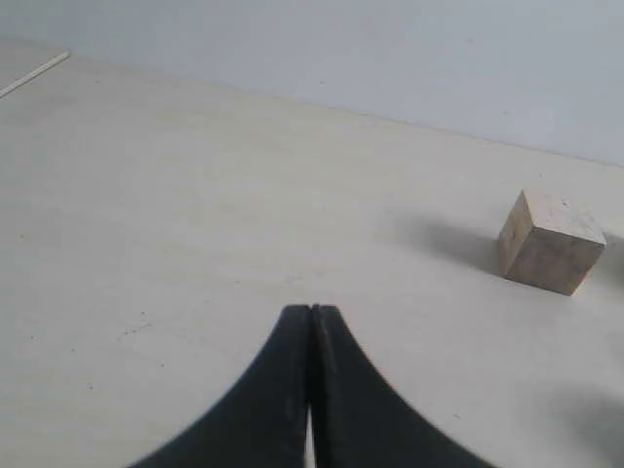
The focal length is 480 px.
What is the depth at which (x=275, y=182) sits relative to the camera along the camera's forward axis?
1.608ft

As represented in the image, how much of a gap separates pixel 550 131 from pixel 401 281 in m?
0.394

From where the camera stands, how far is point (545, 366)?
1.122 ft

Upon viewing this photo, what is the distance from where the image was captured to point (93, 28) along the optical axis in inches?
26.27

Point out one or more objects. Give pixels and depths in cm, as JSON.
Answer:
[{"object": "thin pale strip", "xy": [34, 74], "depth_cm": 61.5}]

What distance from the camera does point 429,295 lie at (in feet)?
1.260

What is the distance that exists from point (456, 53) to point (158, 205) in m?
0.418

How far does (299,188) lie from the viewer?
1.599 ft

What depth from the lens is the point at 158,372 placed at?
0.972ft

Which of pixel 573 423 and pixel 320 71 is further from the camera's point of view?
pixel 320 71

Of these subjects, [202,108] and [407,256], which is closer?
[407,256]

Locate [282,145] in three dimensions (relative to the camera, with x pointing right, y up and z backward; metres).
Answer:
(-0.033, 0.078, -0.562)

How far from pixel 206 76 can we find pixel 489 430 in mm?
563

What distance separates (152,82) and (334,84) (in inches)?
9.68

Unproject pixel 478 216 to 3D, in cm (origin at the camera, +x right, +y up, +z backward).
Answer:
(17.2, -0.5, -49.2)

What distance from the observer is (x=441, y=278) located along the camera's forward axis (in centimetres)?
40.4

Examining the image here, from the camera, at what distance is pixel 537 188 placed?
0.568m
